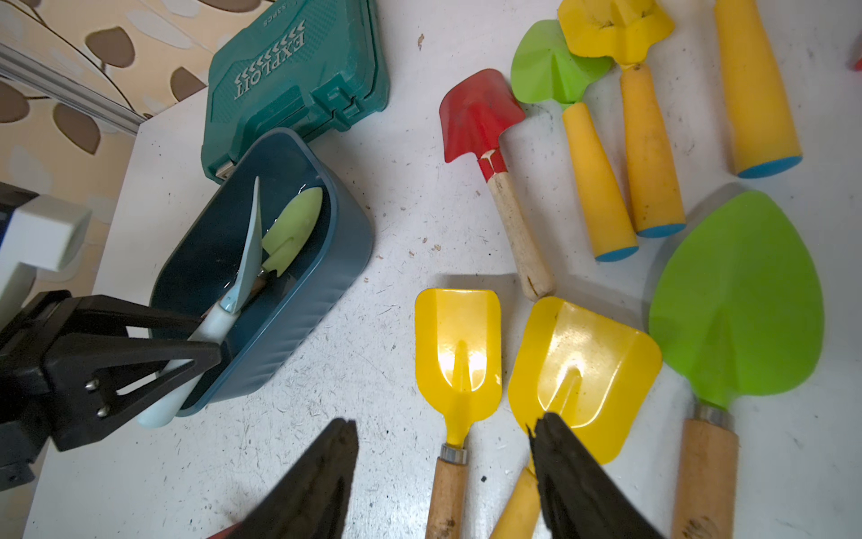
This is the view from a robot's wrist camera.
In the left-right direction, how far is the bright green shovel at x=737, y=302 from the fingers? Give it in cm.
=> 16.3 centimeters to the right
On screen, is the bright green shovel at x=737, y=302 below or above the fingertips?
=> Above
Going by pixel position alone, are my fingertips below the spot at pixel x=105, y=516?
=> No
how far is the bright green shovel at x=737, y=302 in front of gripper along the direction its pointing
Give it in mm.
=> Approx. 78 millimeters
